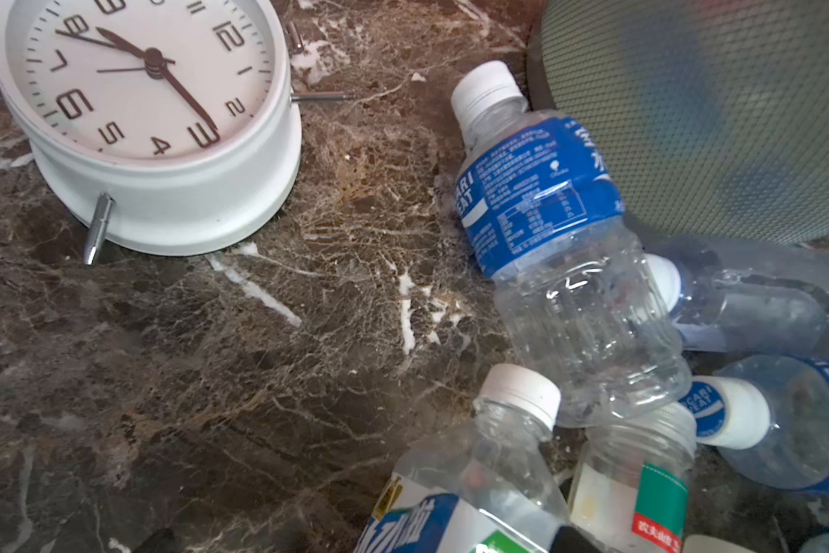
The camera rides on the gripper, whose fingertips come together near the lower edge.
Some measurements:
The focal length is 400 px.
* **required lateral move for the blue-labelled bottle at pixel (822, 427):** right
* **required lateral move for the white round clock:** left
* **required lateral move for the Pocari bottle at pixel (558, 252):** right
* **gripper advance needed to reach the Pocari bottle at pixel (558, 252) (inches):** 3.8
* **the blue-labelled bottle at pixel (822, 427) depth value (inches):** 6.9
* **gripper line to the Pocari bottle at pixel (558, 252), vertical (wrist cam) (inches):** up: 1.4
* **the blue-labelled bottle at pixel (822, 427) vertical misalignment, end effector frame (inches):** down: 1.2
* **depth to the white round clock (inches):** 6.1
